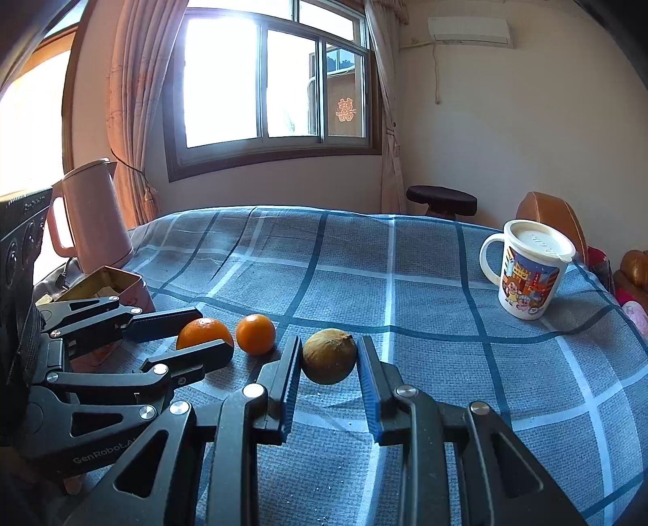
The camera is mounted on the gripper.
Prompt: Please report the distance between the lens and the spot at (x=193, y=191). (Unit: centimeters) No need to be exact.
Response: Depth: 108 cm.

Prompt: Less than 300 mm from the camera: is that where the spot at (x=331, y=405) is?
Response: yes

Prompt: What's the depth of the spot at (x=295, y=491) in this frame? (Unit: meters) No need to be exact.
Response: The depth is 0.11 m.

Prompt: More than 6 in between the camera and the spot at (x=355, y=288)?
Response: yes

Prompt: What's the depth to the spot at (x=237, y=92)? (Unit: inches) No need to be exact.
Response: The camera is 43 in from the spot at (x=237, y=92).

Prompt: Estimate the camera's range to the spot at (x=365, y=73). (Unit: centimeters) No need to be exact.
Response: The depth is 163 cm.

